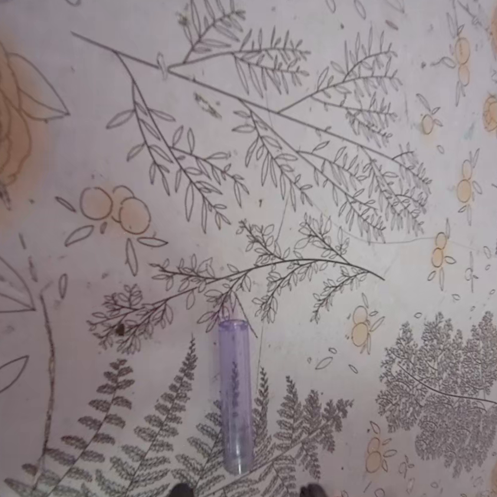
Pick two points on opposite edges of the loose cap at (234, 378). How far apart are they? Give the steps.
Actual span ≈ 5.3 cm
Opposite edges: (232, 318), (239, 475)
Span in pixels = sqrt((239 - 232)^2 + (475 - 318)^2) = 157 px
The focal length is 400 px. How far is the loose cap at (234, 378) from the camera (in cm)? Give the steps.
Distance from the camera = focal length * actual span / span in pixels = 400 * 5.3 / 157 = 13.5 cm
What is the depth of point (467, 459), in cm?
23.1
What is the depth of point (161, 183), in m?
0.114
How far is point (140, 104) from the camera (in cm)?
10.8
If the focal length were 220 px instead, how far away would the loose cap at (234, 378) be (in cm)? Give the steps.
Distance from the camera = focal length * actual span / span in pixels = 220 * 5.3 / 157 = 7.4 cm
